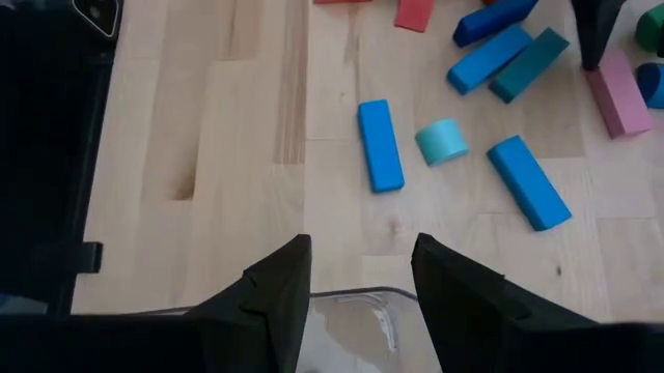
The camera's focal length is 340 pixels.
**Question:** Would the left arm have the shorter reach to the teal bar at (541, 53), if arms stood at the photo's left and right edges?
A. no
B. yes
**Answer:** A.

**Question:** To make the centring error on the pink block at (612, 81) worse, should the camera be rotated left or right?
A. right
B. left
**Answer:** B.

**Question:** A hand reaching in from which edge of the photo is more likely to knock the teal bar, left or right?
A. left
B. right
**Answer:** B.

